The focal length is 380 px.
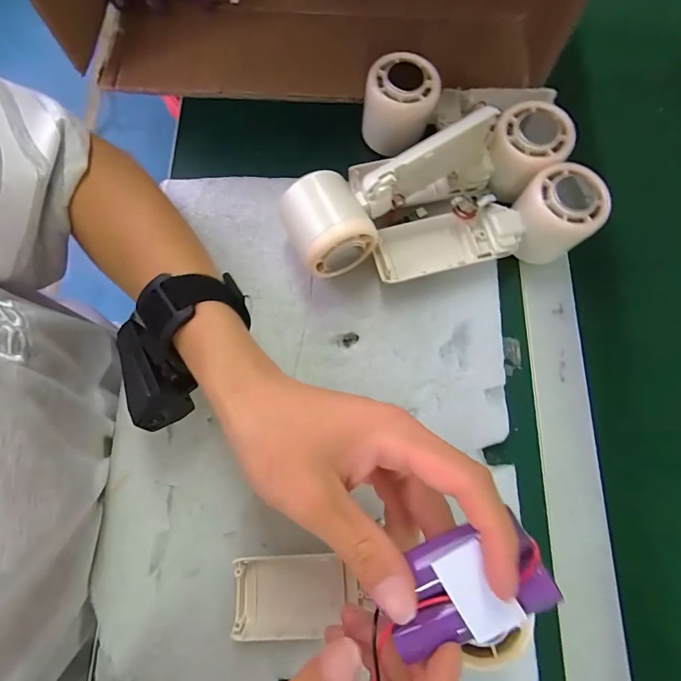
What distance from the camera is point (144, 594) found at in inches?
9.43

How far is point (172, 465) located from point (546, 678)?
0.970 ft

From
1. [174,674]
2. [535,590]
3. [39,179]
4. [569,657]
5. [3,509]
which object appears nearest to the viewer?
[535,590]

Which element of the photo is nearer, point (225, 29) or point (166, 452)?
point (166, 452)

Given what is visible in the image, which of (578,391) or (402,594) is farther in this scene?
(578,391)

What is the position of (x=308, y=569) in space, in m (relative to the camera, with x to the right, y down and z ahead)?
(-0.019, 0.139, 0.230)

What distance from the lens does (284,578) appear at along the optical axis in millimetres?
234

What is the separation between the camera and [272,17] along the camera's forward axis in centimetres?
36.7

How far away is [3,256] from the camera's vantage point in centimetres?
21.1

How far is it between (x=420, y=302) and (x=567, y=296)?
0.402 ft

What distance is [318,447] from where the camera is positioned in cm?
15.8

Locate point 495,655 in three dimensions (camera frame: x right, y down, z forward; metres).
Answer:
(0.078, 0.158, 0.190)

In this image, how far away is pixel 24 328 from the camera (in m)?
0.205

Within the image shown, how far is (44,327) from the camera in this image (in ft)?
0.723

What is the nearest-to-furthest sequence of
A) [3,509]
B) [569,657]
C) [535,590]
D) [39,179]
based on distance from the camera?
[535,590] < [3,509] < [39,179] < [569,657]

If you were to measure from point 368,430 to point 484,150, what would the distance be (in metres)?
0.261

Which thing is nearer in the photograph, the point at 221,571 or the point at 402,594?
the point at 402,594

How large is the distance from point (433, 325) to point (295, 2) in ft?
1.138

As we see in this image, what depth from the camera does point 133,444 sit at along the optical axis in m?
0.267

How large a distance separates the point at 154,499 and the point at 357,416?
17.9 cm

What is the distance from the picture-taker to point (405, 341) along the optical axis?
0.290 meters

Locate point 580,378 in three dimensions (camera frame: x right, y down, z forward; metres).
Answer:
(0.183, 0.029, 0.288)

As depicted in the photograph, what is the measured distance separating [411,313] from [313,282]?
7.9 centimetres
